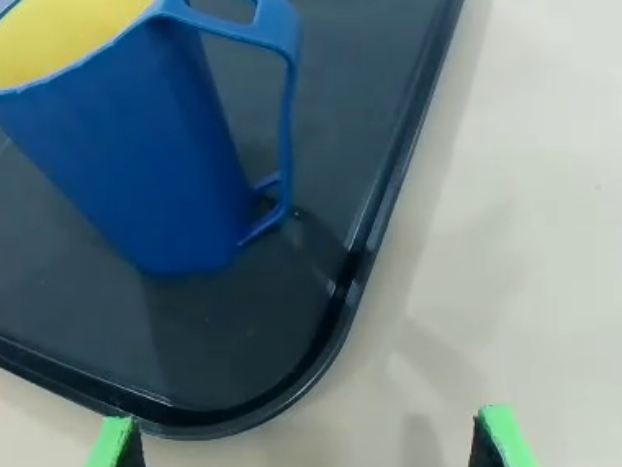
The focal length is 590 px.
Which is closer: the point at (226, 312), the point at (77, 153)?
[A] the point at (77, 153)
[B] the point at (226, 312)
[A]
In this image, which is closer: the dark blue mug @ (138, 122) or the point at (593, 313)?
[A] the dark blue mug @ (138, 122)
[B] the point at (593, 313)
[A]
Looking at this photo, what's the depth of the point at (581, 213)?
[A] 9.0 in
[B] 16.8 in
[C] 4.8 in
[A]
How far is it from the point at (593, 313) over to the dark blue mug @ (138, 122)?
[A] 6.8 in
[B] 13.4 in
[A]
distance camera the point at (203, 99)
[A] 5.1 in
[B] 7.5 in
[B]
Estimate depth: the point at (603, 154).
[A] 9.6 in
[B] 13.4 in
[A]
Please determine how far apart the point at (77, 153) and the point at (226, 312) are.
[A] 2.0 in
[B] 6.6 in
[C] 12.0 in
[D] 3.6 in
[D]
